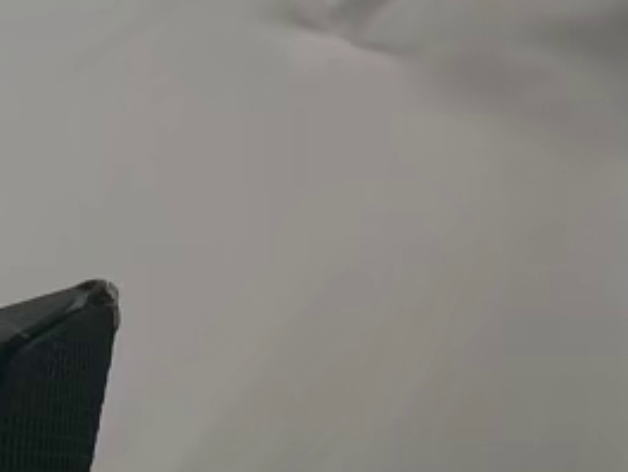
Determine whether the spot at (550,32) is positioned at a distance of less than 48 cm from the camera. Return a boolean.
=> true
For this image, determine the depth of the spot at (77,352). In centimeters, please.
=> around 9.0 cm
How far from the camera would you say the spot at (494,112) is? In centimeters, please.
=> around 32.3 cm
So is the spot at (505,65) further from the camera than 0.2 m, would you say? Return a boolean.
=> true
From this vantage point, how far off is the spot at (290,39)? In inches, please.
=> around 14.1 in
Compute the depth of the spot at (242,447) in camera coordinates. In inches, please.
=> around 9.0 in
